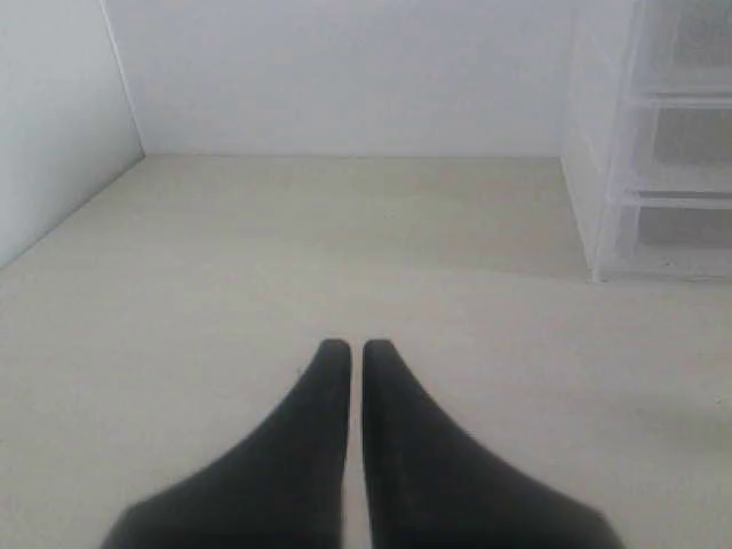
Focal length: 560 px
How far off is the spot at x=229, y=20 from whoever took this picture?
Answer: Looks like 635 millimeters.
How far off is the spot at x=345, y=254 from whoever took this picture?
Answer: Looks like 510 millimeters.
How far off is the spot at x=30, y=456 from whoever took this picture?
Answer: Looks like 342 millimeters.
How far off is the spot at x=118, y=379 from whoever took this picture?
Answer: Looks like 394 millimeters.
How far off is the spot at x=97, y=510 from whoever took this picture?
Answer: Looks like 307 millimeters.
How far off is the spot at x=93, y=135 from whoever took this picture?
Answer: Looks like 663 millimeters.
